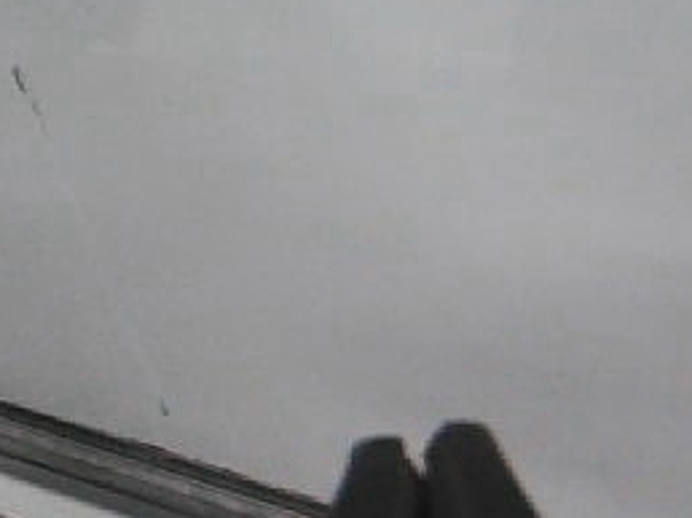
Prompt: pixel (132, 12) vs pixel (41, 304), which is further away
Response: pixel (41, 304)

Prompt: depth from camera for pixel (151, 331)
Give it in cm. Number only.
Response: 32.4

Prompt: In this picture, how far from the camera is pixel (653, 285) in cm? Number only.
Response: 23.2

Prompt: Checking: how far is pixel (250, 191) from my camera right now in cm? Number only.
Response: 27.1

